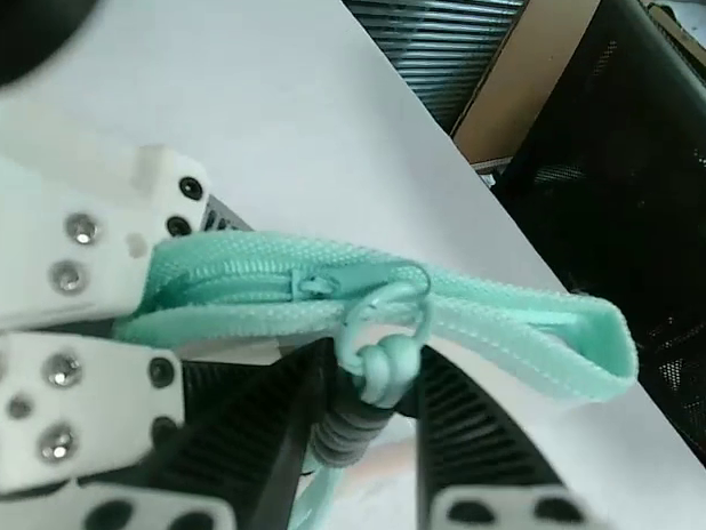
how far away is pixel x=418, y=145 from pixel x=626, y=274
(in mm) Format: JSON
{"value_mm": 237}
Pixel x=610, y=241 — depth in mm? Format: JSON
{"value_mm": 502}
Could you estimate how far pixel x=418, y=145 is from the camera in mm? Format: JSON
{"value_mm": 488}
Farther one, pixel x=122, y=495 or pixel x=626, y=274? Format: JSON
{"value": "pixel x=626, y=274"}
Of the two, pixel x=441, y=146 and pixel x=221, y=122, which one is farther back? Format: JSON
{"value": "pixel x=441, y=146"}
